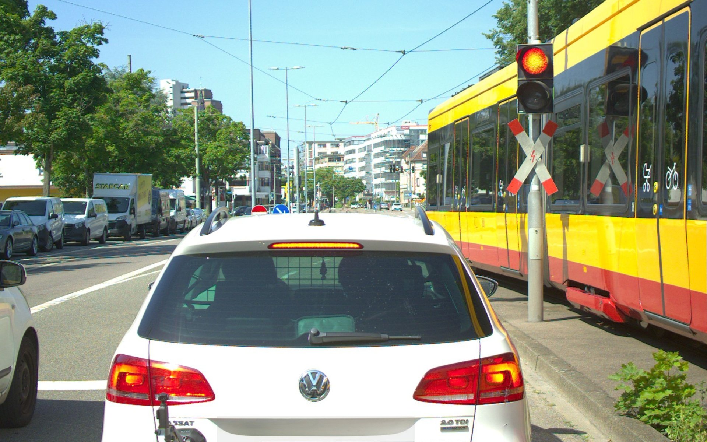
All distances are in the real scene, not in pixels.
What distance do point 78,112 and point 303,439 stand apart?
2005 inches

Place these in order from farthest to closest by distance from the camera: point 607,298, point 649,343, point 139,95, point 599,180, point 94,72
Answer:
point 139,95, point 94,72, point 599,180, point 607,298, point 649,343

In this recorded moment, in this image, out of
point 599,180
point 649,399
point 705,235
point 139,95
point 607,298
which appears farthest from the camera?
point 139,95

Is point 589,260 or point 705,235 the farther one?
point 589,260

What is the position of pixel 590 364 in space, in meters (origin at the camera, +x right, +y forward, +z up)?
(1.94, 10.22, -1.19)

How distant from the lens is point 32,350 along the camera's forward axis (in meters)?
8.29

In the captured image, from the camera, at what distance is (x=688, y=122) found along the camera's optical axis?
1018 centimetres

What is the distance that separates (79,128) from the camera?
177 ft

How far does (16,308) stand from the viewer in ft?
26.5

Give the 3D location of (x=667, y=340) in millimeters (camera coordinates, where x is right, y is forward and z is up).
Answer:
(3030, 12096, -1176)

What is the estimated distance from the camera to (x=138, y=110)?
63945 mm

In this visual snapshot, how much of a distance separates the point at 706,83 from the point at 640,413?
278 cm

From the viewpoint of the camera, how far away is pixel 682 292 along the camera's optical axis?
9.74 m

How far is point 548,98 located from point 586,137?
732 mm

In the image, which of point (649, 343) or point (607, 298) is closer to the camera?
point (649, 343)

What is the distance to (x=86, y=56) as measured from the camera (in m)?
55.2

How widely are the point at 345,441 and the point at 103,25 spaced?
53.2 m

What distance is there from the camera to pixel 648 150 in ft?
36.4

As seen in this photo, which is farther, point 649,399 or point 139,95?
point 139,95

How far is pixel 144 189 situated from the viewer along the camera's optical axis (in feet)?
194

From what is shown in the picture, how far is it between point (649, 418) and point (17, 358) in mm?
3950

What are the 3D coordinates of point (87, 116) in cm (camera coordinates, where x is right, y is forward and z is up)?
(-1139, 5452, 427)

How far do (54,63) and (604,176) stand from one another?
46.7 m
